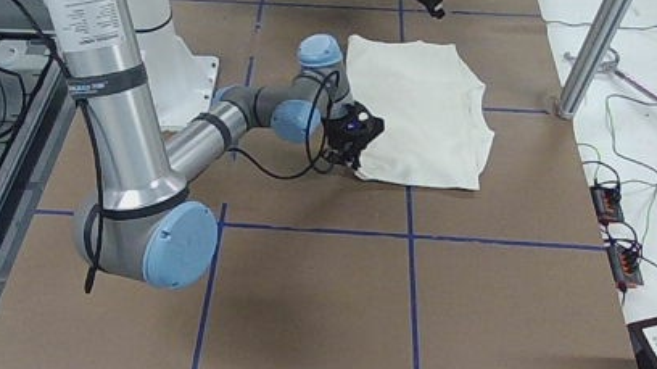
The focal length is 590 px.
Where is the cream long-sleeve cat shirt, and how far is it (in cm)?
(430, 107), 146.2 cm
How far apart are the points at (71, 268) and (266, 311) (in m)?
0.41
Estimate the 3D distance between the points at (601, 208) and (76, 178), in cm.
119.8
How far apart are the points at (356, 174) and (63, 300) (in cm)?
66.0
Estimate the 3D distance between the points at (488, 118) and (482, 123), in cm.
2.5
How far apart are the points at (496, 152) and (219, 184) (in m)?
0.65
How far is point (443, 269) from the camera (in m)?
1.20
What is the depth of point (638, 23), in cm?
185.7
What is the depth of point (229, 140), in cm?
104.2
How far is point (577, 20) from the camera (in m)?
1.84
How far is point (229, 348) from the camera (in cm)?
109.2
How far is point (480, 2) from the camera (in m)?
1.73
